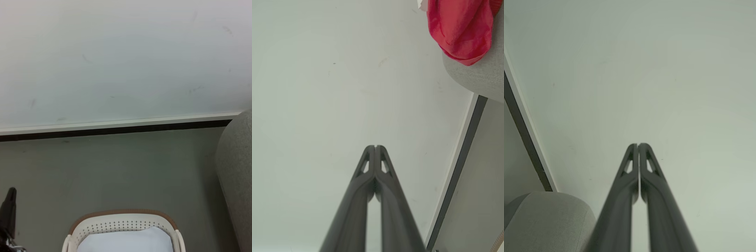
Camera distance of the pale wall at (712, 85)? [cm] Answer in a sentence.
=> The pale wall at (712, 85) lies at roughly 61.2 cm from the camera.
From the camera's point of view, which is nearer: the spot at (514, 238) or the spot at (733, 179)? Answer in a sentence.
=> When the spot at (514, 238) and the spot at (733, 179) are compared by distance to the camera, the closer is the spot at (514, 238).
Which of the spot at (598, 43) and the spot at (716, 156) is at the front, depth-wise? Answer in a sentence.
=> Depth-wise, of the spot at (598, 43) and the spot at (716, 156), the nearer is the spot at (598, 43).
